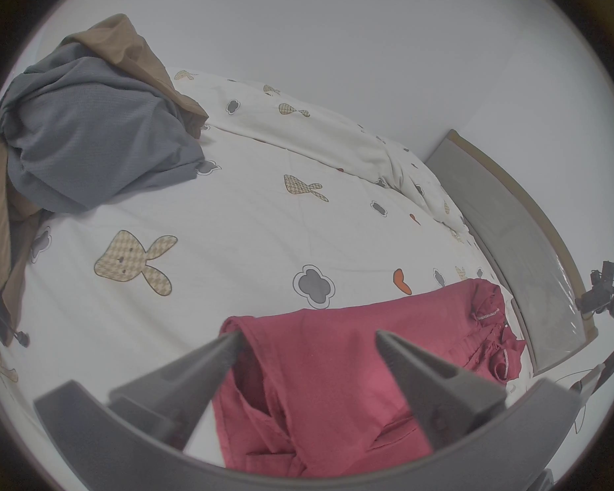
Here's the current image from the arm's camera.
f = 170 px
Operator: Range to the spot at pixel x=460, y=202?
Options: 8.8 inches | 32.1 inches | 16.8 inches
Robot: 32.1 inches
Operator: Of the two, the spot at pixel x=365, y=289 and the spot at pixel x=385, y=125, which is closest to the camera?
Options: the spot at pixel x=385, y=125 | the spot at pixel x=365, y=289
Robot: the spot at pixel x=365, y=289
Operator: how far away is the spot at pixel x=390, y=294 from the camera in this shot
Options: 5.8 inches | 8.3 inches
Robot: 8.3 inches
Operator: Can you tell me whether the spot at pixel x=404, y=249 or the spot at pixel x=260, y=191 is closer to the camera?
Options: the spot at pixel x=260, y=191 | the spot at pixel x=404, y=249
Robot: the spot at pixel x=260, y=191
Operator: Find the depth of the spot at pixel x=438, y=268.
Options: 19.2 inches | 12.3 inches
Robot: 12.3 inches
